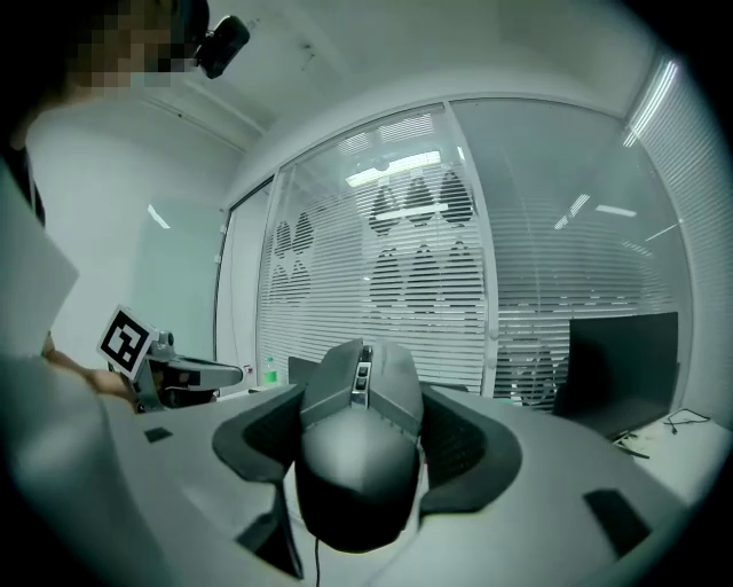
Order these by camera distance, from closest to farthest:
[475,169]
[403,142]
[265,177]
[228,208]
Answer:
[475,169], [403,142], [265,177], [228,208]

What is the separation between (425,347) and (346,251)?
1.892 feet

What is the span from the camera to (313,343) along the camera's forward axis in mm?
859

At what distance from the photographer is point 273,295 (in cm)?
104.8

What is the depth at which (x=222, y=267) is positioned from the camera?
148.3 centimetres

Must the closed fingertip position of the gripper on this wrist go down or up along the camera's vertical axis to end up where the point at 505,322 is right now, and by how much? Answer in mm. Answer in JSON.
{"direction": "down", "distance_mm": 41}

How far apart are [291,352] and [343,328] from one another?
379 millimetres

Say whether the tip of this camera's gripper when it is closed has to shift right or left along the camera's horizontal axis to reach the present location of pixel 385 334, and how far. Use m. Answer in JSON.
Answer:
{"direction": "right", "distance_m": 0.092}

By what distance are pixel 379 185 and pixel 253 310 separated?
1091mm

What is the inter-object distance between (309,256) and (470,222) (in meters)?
0.82

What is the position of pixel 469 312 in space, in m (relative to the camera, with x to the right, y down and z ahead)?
(0.385, 0.060, 0.582)

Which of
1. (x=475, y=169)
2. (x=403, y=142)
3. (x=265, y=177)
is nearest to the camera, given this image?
(x=475, y=169)

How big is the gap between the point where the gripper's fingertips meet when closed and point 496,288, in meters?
0.61

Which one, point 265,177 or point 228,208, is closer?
point 265,177

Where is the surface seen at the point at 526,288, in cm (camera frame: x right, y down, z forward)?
(58.0, -2.8, 48.9)

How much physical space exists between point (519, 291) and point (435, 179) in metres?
0.61

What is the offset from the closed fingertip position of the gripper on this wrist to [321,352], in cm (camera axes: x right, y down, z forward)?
(-21.3, 23.1, 72.5)

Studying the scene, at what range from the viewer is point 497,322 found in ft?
1.62

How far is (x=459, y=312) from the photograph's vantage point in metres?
0.60

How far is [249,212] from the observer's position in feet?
4.72

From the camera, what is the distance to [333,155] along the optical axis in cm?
97.8

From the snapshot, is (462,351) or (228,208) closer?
(462,351)

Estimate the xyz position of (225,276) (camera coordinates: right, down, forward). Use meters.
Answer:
(-1.433, -0.198, 1.481)

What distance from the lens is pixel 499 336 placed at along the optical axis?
0.51 metres

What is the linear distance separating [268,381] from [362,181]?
1.19 m

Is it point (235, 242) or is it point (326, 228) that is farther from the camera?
point (235, 242)

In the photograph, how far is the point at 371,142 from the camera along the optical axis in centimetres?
85.8
